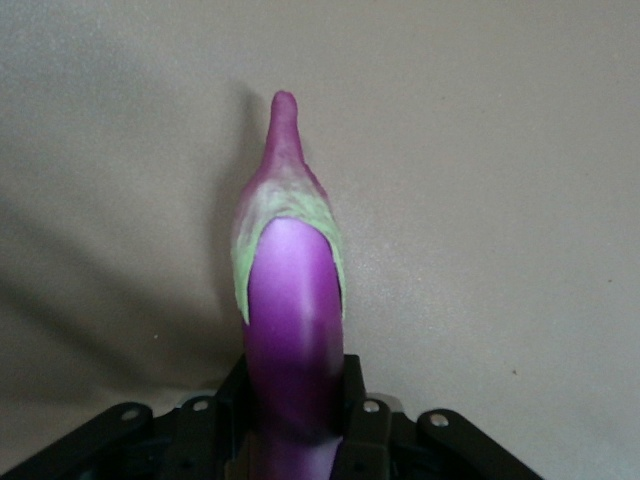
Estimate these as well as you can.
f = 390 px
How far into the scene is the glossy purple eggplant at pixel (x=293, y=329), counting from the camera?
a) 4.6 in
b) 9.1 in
a

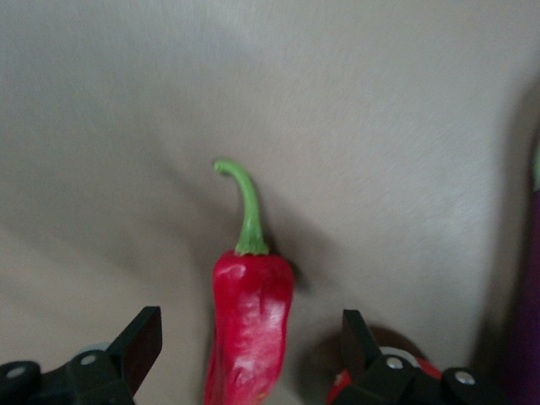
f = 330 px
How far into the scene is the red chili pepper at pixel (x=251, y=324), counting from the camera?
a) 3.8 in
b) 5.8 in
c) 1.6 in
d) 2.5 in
b

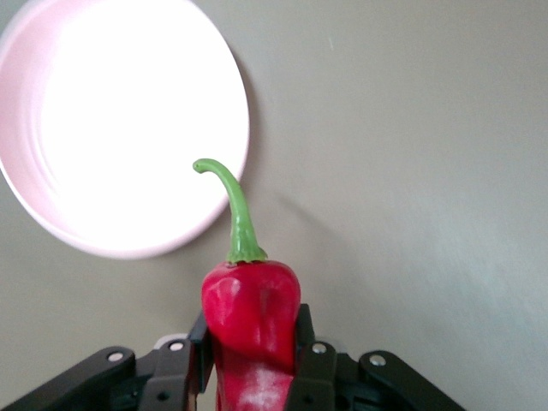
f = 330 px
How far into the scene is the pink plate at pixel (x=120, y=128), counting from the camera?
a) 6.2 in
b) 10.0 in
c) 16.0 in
b

